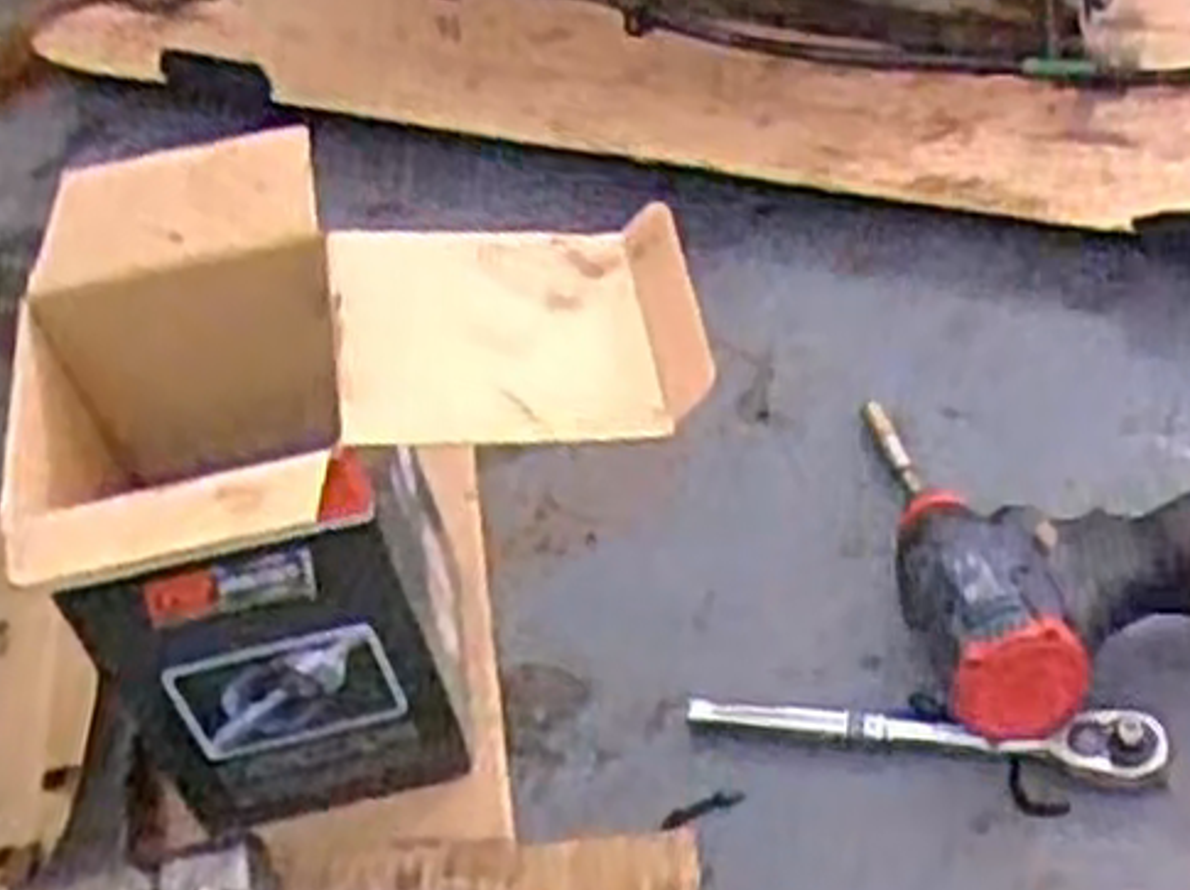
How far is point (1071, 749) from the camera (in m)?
0.738
